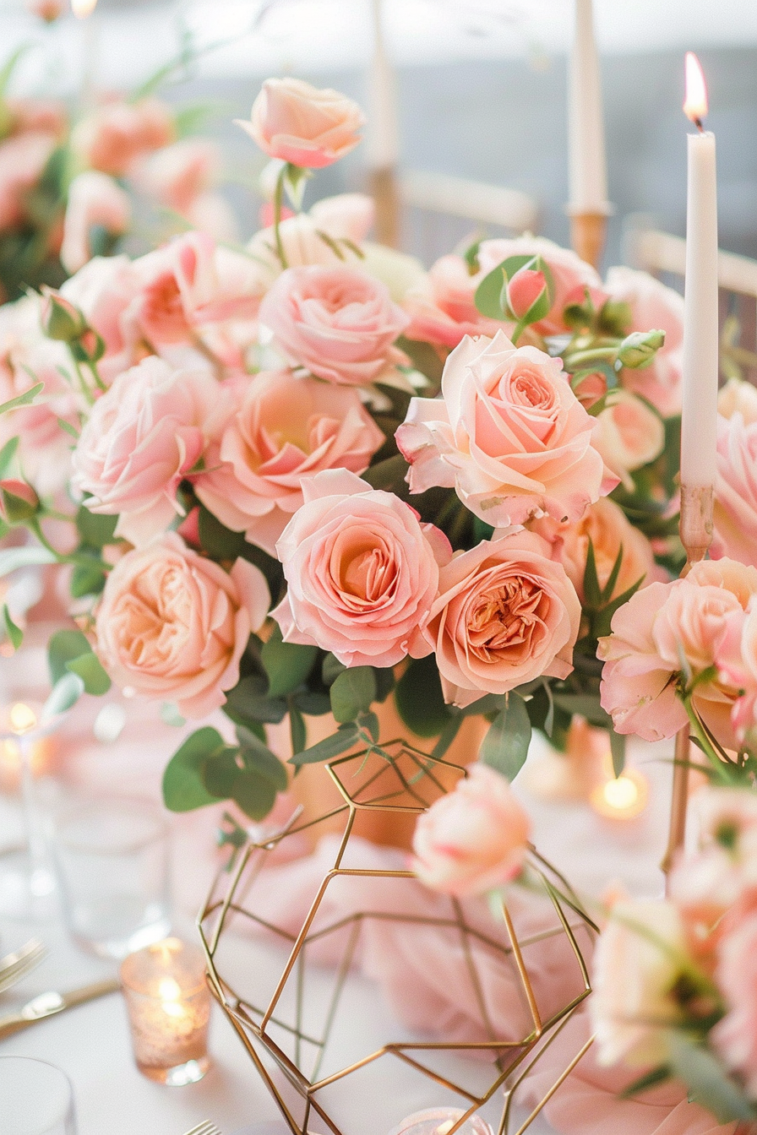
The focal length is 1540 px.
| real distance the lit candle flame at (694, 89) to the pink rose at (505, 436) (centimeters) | 20.4 |
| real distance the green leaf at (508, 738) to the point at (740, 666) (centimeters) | 14.0 |
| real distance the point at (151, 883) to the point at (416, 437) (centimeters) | 40.5 |
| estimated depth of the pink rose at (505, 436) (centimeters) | 67.4 |
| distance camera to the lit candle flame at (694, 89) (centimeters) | 73.4 |
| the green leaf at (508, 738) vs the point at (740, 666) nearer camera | point at (740, 666) |
